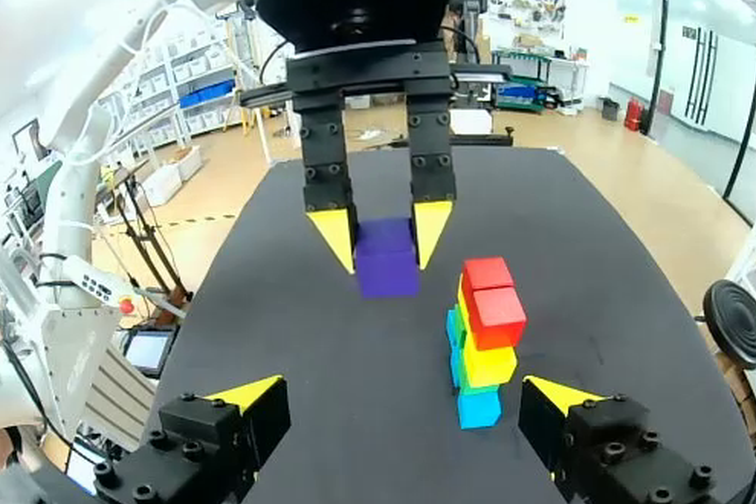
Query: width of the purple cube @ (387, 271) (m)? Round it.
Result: around 0.03 m
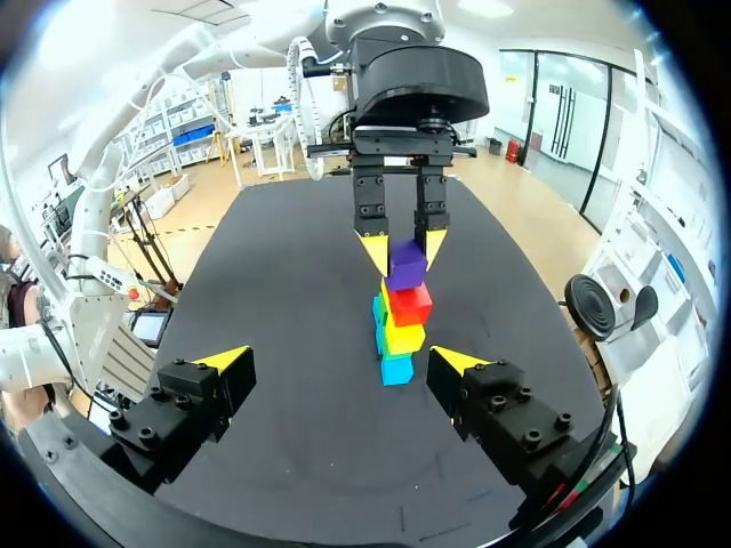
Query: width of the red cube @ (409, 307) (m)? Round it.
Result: around 0.04 m
